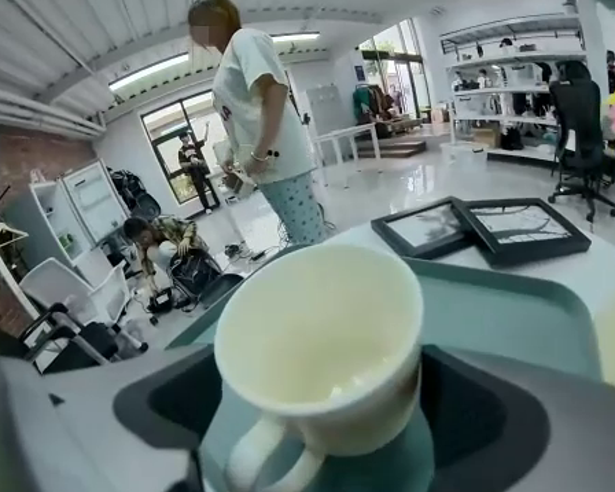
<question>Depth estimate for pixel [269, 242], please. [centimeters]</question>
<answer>I'd say 196.7 centimeters.</answer>
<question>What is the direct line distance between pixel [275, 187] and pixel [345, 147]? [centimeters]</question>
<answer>~388.5 centimeters</answer>
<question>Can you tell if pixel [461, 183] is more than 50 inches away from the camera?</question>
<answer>yes</answer>
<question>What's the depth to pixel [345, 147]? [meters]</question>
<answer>4.125 meters from the camera.</answer>
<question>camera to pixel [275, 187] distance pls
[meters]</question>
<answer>Estimated at 0.832 meters.</answer>
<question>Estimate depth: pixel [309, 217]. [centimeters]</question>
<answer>Pixel [309, 217] sits about 92.2 centimeters away.</answer>
